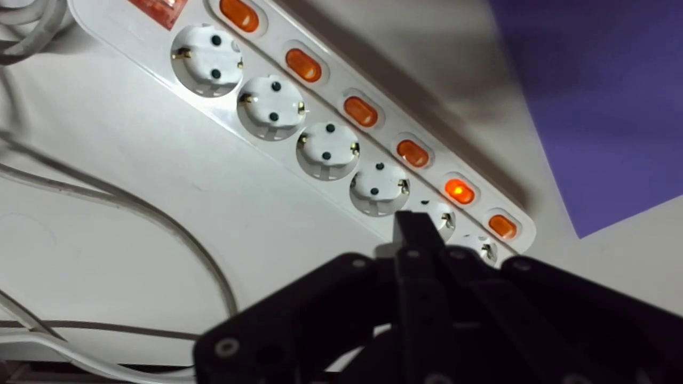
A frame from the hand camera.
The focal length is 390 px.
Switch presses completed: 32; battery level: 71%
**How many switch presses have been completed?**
32 switch presses

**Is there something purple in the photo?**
Yes, there is a flat purple sheet at the upper right.

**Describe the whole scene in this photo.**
A white power strip with a row of round sockets and orange switches lies diagonally across a pale surface, and one of the switches is glowing. Pale cables curve along the left side, and a flat purple sheet lies at the upper right. A dark gripper reaches in from the bottom edge.

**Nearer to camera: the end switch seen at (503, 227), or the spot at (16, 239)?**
The end switch seen at (503, 227)

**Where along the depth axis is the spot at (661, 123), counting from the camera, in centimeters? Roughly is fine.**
About 27 centimetres

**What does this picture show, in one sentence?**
It shows a dark gripper over a white power strip with orange switches, with cables on one side and a purple sheet on the other.

